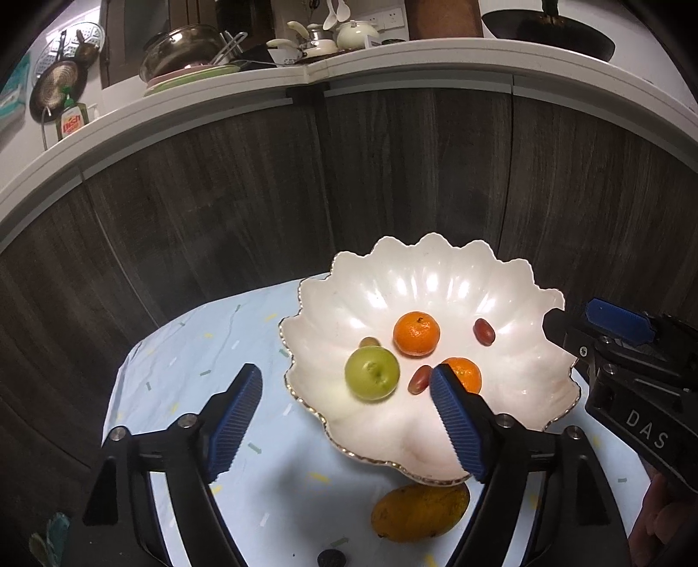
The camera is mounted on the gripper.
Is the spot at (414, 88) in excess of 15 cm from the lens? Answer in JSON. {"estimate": true}
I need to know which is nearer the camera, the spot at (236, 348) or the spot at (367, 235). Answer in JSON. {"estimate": "spot at (236, 348)"}
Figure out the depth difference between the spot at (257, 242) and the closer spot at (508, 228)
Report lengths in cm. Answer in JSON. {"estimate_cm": 15.5}
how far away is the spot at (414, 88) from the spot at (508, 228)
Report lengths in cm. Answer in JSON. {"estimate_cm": 25.6}
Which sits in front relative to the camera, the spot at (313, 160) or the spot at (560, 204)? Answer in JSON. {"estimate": "spot at (560, 204)"}
